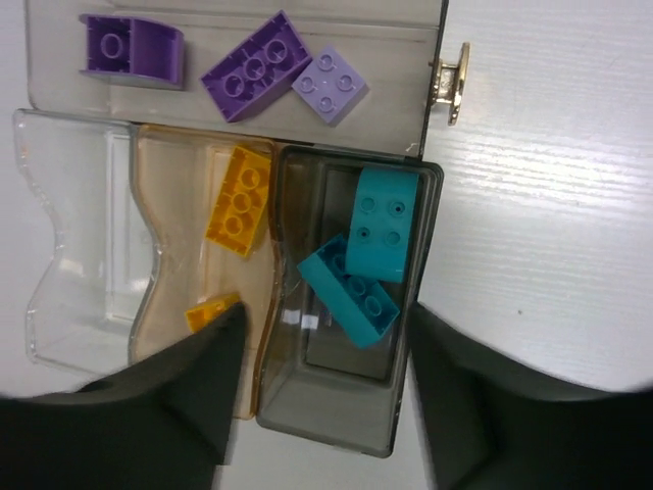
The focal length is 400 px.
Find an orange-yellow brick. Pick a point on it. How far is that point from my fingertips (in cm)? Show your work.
Where the fingertips would meet: at (326, 310), depth ≈ 14.9 cm
Orange-yellow brick: at (239, 209), depth ≈ 25.1 cm
Ahead = object depth - fingertip depth = 25.1 - 14.9 = 10.2 cm
Right of the fingertips ≈ -5.6 cm
Down from the fingertips ≈ -4.7 cm
Straight-line distance = √(ahead² + right² + down²) = √(10.2² + (-5.6)² + (-4.7)²) = 12.5 cm
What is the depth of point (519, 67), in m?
0.223
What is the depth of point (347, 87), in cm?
22.4
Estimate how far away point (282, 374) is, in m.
0.257
